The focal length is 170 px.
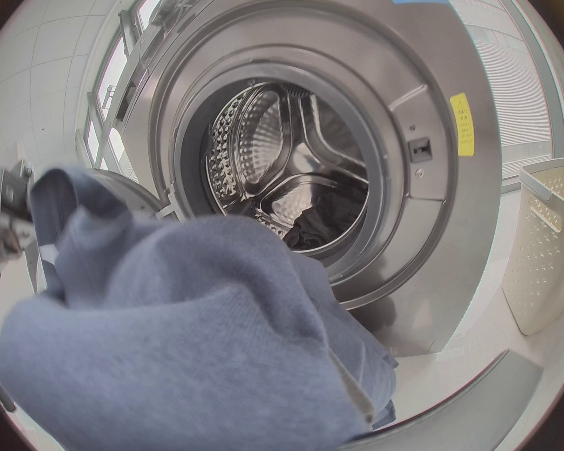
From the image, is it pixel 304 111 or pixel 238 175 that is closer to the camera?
pixel 304 111

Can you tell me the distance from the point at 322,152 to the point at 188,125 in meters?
0.33

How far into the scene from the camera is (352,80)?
4.30 inches

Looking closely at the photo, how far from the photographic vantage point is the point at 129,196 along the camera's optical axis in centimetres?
23.1

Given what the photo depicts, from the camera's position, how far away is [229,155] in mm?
516

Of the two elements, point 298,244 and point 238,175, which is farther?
point 238,175

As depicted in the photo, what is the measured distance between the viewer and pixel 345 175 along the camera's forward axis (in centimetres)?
41.8

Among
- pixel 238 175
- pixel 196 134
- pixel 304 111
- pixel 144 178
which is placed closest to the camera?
pixel 196 134

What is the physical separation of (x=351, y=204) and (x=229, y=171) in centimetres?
41.0

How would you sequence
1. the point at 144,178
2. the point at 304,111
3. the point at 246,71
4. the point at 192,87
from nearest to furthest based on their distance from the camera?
the point at 246,71 < the point at 192,87 < the point at 144,178 < the point at 304,111

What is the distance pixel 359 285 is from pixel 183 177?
12.95 inches

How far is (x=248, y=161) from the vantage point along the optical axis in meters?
0.53

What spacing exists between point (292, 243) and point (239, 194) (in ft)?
1.08

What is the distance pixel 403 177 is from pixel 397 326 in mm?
259

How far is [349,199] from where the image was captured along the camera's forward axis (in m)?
0.33

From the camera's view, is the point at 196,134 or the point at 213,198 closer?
the point at 196,134

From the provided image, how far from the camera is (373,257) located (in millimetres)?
189

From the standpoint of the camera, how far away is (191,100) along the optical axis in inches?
6.62

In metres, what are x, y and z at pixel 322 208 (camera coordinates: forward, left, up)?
(0.367, -0.093, 0.039)

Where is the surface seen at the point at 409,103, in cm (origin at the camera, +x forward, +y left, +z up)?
(10.0, -11.3, 10.6)

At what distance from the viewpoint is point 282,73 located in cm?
12.1

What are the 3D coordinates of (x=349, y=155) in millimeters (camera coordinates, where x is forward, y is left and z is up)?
(395, -179, 184)

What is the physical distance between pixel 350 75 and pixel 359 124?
1.85 inches
